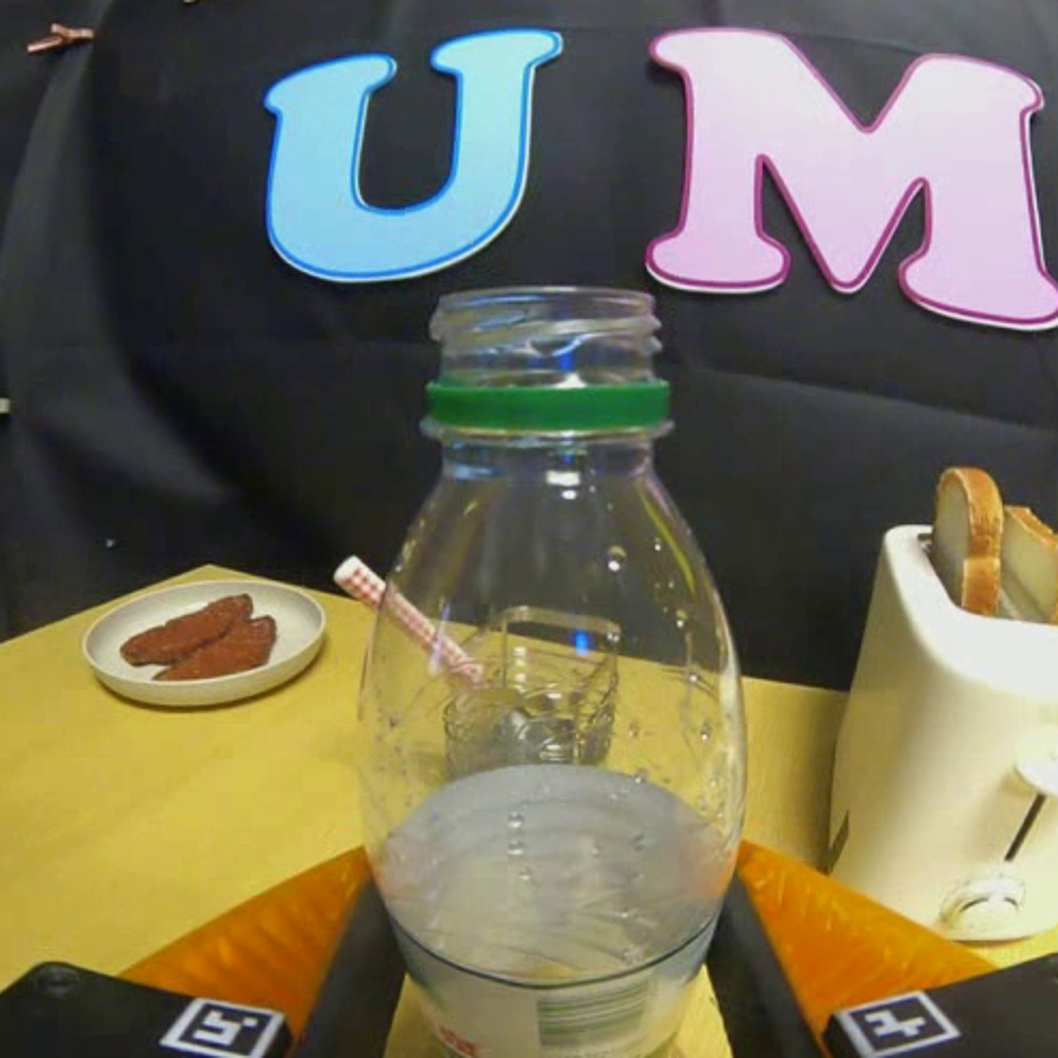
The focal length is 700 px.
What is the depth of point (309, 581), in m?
0.74
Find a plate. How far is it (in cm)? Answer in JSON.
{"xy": [138, 682], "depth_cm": 41.9}
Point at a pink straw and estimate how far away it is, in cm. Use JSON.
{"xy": [356, 575], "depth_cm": 27.7}
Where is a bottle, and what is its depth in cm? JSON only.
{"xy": [555, 714], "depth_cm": 8.6}
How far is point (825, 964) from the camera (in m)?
0.09
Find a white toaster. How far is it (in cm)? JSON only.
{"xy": [1014, 714], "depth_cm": 18.8}
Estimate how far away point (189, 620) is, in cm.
53.7
